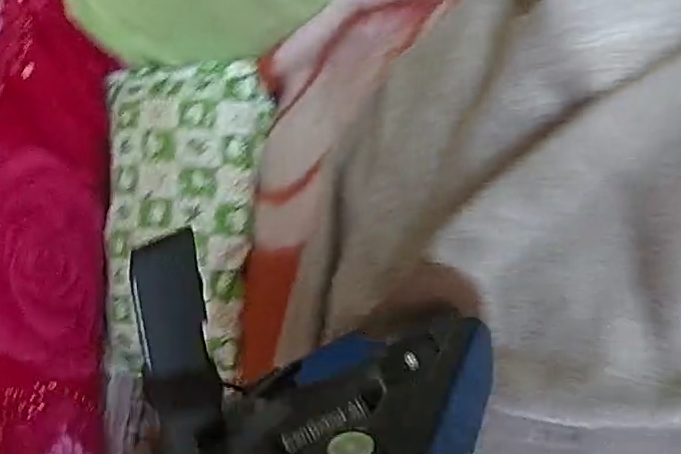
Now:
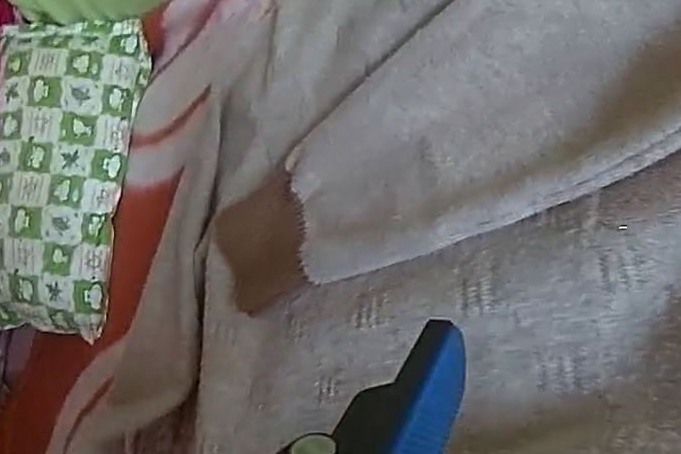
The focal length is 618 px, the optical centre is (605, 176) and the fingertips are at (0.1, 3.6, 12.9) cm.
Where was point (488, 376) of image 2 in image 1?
out of view
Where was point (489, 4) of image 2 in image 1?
[608, 134]
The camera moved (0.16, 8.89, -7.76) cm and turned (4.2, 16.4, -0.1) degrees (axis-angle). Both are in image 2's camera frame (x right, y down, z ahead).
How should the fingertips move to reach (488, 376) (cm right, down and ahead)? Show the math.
Match in image 1: out of view, so can't triangulate
Estimated depth ≈ 24.6 cm
Right of the camera ≈ -4.9 cm
Down from the camera ≈ 8.3 cm
From the fingertips = (right, down, depth) - fingertips = (-4.9, 8.3, 24.6) - (0.1, 3.6, 12.9) = (-5.0, 4.7, 11.7) cm
Between the fingers? no
